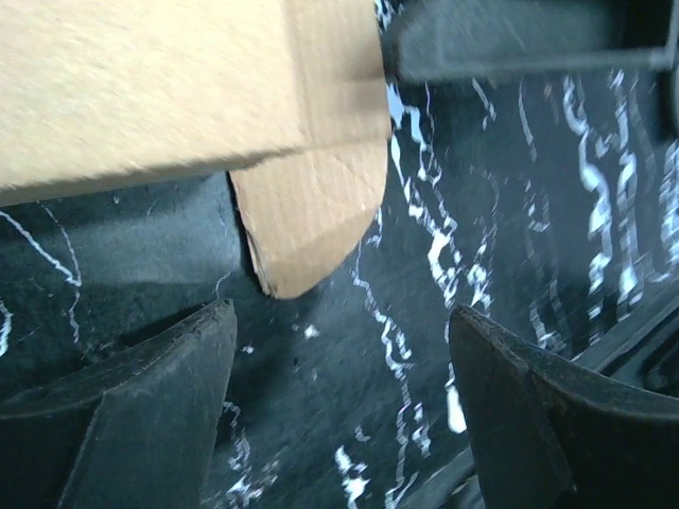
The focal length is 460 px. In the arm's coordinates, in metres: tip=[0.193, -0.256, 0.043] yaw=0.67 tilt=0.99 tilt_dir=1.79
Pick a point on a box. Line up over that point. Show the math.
Box: pixel (80, 95)
Spot straight below the gripper: (300, 304)
Gap right in the image ≈ -0.075 m
Gap up in the image ≈ 0.047 m
Image right, in the arm's axes = (cos(yaw), sin(yaw)) = (cos(0.67), sin(0.67)) = (0.784, 0.621)
Image up, in the arm's axes = (-sin(yaw), cos(yaw)) = (-0.621, 0.784)
Move = gap right × image right + gap up × image up = -0.075 × (0.784, 0.621) + 0.047 × (-0.621, 0.784) = (-0.088, -0.010) m
New position = tip + move = (0.193, -0.256) + (-0.088, -0.010) = (0.105, -0.266) m
Distance to move = √((-0.088)² + (-0.010)²) = 0.089 m
Already lined up (within 0.02 m)? 0.089 ≥ 0.02, so no
